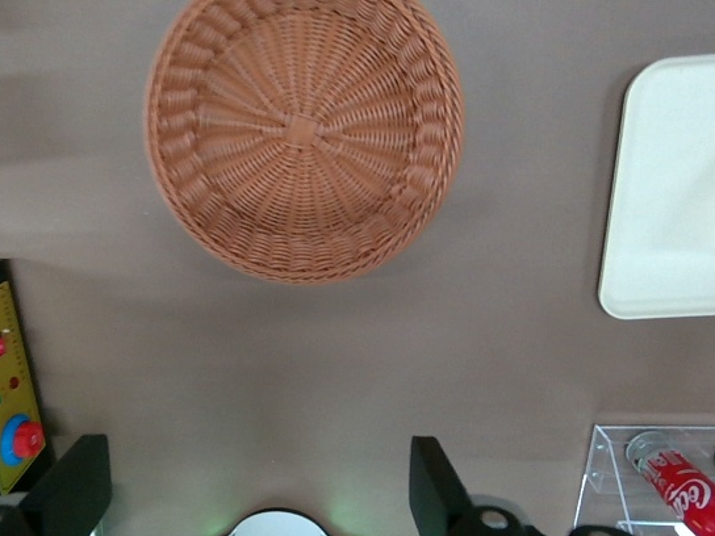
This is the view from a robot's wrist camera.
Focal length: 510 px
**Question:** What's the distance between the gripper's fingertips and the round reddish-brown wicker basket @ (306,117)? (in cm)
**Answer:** 40.0 cm.

